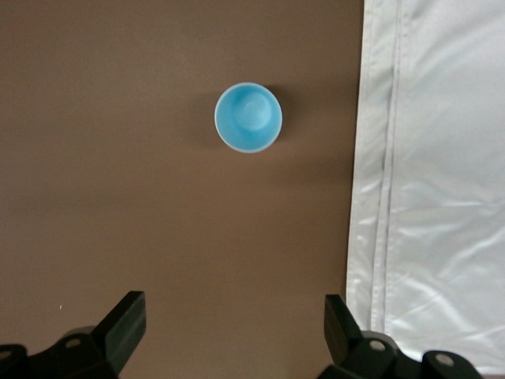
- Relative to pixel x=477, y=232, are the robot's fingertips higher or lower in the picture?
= lower
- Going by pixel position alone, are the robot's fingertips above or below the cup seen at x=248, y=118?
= below
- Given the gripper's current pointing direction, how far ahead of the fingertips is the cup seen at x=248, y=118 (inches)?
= 10.1
